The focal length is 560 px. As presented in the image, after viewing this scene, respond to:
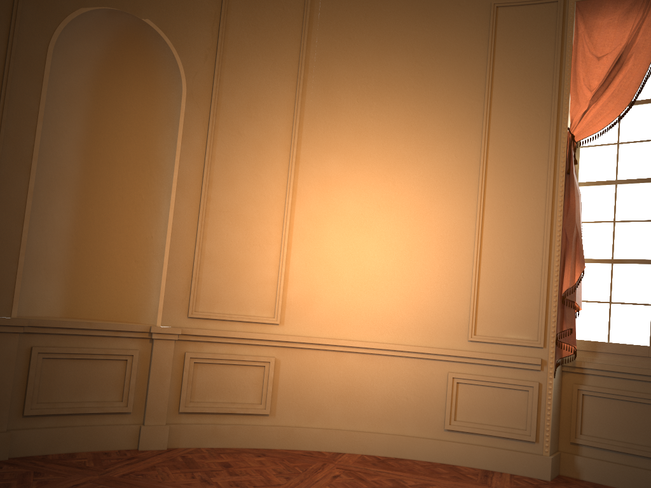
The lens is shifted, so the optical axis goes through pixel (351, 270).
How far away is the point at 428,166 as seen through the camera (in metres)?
4.67

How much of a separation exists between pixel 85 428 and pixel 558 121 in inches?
164

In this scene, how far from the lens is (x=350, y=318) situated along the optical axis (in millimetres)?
4581

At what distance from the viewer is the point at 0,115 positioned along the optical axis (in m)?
3.56

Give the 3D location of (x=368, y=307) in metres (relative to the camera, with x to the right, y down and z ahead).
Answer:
(0.14, 0.31, 4.59)

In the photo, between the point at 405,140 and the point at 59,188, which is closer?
the point at 59,188

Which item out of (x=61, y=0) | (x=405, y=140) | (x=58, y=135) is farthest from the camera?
(x=405, y=140)

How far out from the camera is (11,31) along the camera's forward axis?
3.59 meters

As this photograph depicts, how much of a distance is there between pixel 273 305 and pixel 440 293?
135 centimetres

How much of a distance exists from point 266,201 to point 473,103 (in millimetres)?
1889

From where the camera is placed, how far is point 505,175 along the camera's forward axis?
4539 mm

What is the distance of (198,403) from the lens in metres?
4.26

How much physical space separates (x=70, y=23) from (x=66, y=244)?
1.57m

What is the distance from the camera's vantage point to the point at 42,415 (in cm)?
374

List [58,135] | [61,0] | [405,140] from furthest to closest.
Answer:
[405,140]
[58,135]
[61,0]

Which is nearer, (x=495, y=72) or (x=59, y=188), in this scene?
(x=59, y=188)

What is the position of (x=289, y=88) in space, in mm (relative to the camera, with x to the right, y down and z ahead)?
(-508, -1489, 4627)

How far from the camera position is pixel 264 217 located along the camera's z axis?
4.51m

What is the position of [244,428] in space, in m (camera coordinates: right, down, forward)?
(-0.83, 1.23, 4.35)

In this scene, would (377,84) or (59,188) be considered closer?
(59,188)

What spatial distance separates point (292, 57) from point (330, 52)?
33 centimetres

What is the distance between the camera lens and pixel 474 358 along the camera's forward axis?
14.6 feet

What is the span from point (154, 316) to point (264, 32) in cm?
244
